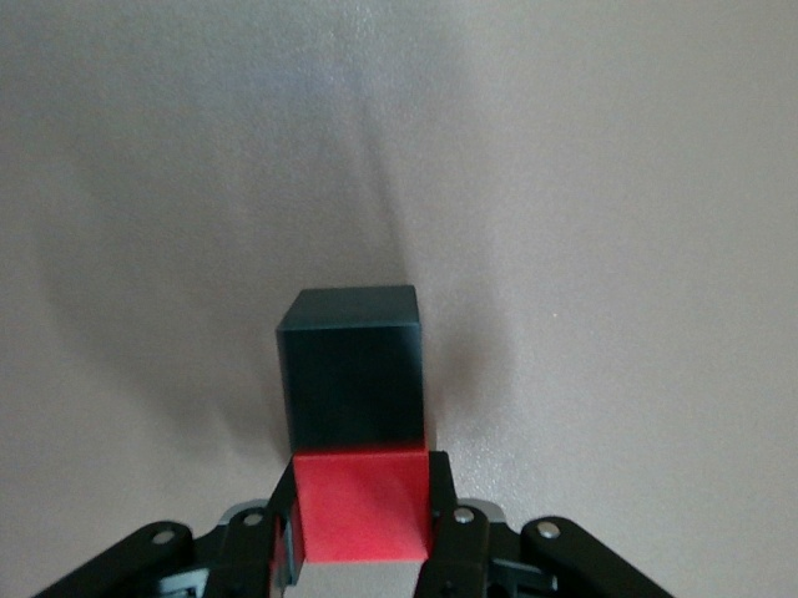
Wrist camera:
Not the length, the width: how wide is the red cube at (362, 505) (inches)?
Best guess: 1.3 inches.
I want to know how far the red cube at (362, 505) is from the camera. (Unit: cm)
12.1 centimetres, roughly.
